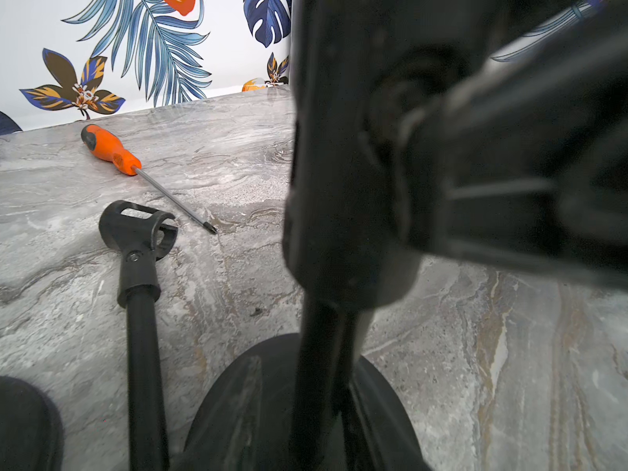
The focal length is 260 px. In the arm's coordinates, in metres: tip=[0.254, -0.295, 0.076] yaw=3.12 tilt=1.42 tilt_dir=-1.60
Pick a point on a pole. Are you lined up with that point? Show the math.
Pole: at (142, 346)
Where the gripper would land if lowered straight down: (291, 443)
Error right in the picture ≈ -0.087 m
Error up in the picture ≈ 0.034 m
Picture right, in the arm's axes = (cos(yaw), sin(yaw)) = (cos(3.12), sin(3.12)) = (-1.000, 0.022)
Picture up, in the arm's axes = (-sin(yaw), cos(yaw)) = (-0.022, -1.000)
Move = error right × picture right + error up × picture up = -0.087 × (-1.000, 0.022) + 0.034 × (-0.022, -1.000) = (0.086, -0.036) m
New position = tip + move = (0.254, -0.295) + (0.086, -0.036) = (0.340, -0.331) m
Length of the move = √(0.086² + (-0.036)²) = 0.093 m
Lined up (within 0.02 m)? 0.093 ≥ 0.02, so no
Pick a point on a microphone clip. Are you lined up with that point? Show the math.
Microphone clip: at (138, 229)
Where the gripper would land if lowered straight down: (291, 443)
Error right in the picture ≈ -0.123 m
Error up in the picture ≈ 0.113 m
Picture right, in the arm's axes = (cos(yaw), sin(yaw)) = (cos(3.12), sin(3.12)) = (-1.000, 0.022)
Picture up, in the arm's axes = (-sin(yaw), cos(yaw)) = (-0.022, -1.000)
Move = error right × picture right + error up × picture up = -0.123 × (-1.000, 0.022) + 0.113 × (-0.022, -1.000) = (0.121, -0.116) m
New position = tip + move = (0.254, -0.295) + (0.121, -0.116) = (0.375, -0.411) m
Length of the move = √(0.121² + (-0.116)²) = 0.168 m
Lined up (within 0.02 m)? 0.168 ≥ 0.02, so no
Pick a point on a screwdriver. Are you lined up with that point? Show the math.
Screwdriver: at (112, 150)
Where the gripper would land if lowered straight down: (291, 443)
Error right in the picture ≈ -0.222 m
Error up in the picture ≈ 0.249 m
Picture right, in the arm's axes = (cos(yaw), sin(yaw)) = (cos(3.12), sin(3.12)) = (-1.000, 0.022)
Picture up, in the arm's axes = (-sin(yaw), cos(yaw)) = (-0.022, -1.000)
Move = error right × picture right + error up × picture up = -0.222 × (-1.000, 0.022) + 0.249 × (-0.022, -1.000) = (0.217, -0.254) m
New position = tip + move = (0.254, -0.295) + (0.217, -0.254) = (0.471, -0.549) m
Length of the move = √(0.217² + (-0.254)²) = 0.334 m
Lined up (within 0.02 m)? 0.334 ≥ 0.02, so no
